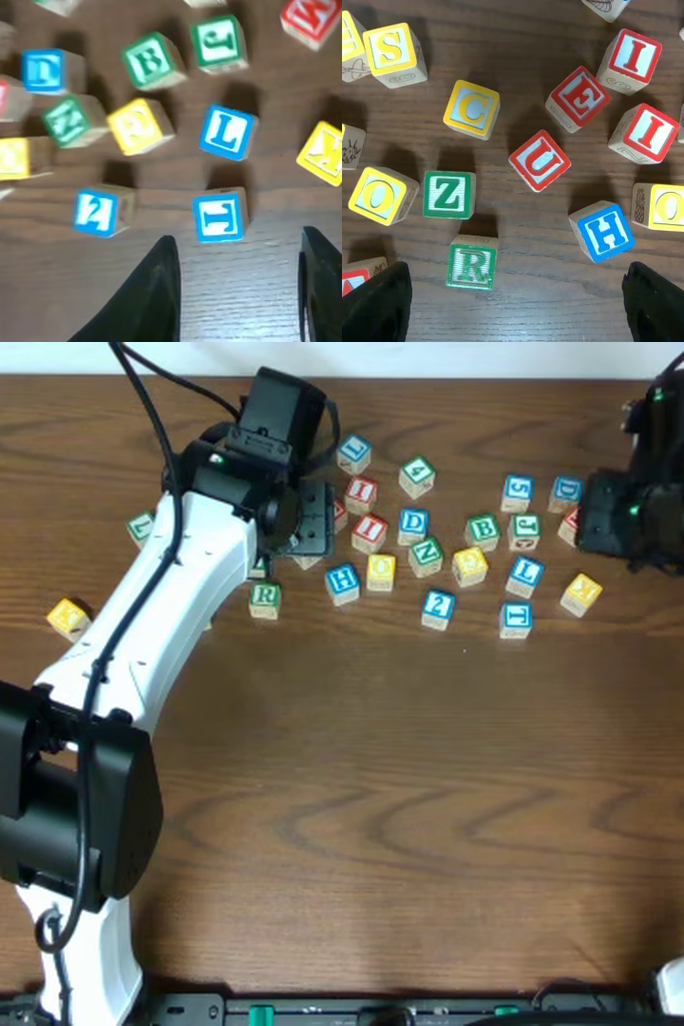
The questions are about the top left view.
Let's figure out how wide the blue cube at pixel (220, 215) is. approximately 3.1 centimeters
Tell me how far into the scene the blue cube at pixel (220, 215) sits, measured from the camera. approximately 25.1 centimeters
